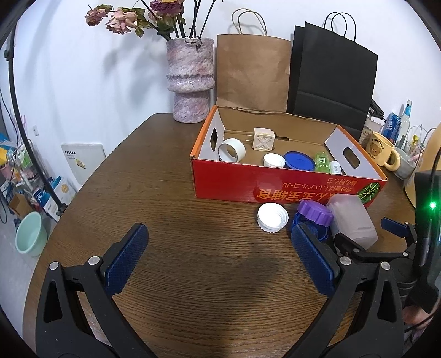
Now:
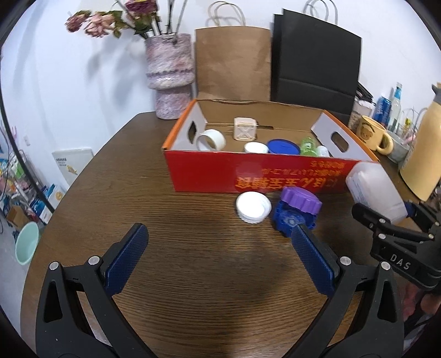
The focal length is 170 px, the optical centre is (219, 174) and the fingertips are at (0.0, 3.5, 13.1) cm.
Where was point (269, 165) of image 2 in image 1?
[288, 179]
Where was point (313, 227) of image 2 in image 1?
[325, 239]
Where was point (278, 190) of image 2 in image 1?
[295, 202]
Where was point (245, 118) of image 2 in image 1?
[264, 129]
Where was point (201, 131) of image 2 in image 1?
[221, 139]
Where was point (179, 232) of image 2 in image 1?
[200, 238]
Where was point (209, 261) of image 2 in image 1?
[230, 267]
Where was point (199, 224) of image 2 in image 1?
[221, 231]
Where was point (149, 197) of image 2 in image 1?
[169, 202]
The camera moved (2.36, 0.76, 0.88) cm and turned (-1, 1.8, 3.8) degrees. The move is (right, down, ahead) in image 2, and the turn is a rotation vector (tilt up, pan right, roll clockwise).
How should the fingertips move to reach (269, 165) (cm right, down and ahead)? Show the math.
Match in image 1: (288, 179)
Lens distortion: too large to triangulate
Estimated depth ≈ 19.3 cm
Right of the camera = (x - centre x) · depth / focal length = (269 - 219) · 19.3 / 170 = 5.7 cm
Down from the camera = (y - centre y) · depth / focal length = (165 - 174) · 19.3 / 170 = -1.0 cm
From the fingertips = (right, down, depth) - fingertips = (5.7, -1.0, 19.3) - (0.0, 3.5, 13.1) = (5.7, -4.5, 6.2) cm
Between the fingers? no
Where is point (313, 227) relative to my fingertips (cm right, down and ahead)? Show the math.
Match in image 1: (325, 239)
Lens distortion: too large to triangulate
Estimated depth ≈ 16.7 cm
Right of the camera ≈ 10.8 cm
Down from the camera ≈ 6.1 cm
From the fingertips = (right, down, depth) - fingertips = (10.8, 6.1, 16.7) - (0.0, 3.5, 13.1) = (10.8, 2.6, 3.6) cm
Between the fingers? no
